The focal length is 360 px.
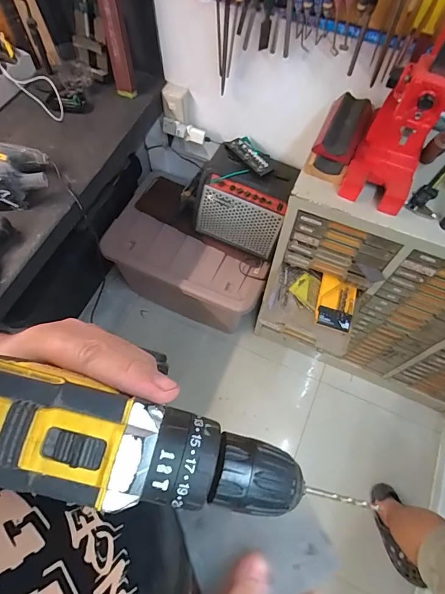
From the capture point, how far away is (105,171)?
0.96 metres

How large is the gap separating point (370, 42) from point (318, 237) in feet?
1.33

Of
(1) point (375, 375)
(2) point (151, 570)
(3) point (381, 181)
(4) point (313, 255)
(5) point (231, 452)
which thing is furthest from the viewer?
(1) point (375, 375)

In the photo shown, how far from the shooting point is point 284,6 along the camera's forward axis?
0.74 meters

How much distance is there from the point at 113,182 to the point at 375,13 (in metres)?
1.07

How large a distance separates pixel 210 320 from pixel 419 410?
89.4 cm

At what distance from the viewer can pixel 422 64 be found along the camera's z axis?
0.53 m

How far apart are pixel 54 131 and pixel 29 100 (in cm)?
14.3

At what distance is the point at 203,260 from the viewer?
1.30m

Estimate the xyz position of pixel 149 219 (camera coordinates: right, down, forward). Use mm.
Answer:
(-273, -291, 1348)

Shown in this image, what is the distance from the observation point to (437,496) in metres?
1.28

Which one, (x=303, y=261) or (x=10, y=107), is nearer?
(x=303, y=261)

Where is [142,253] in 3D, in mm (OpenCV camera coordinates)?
(-289, -157, 1297)

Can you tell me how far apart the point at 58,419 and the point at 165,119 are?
1.17 m

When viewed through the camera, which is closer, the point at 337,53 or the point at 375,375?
the point at 337,53

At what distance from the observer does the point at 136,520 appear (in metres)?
0.28

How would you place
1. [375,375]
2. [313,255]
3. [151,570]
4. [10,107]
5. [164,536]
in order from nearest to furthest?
[151,570]
[164,536]
[313,255]
[10,107]
[375,375]

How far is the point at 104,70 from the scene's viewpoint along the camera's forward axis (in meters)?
1.07

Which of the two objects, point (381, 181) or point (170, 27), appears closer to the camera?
point (381, 181)

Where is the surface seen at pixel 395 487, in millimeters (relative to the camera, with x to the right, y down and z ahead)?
(650, 716, 1352)

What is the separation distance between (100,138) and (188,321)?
2.599 ft

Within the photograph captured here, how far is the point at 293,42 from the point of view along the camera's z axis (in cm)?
81.4

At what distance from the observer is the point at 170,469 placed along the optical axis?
172 mm
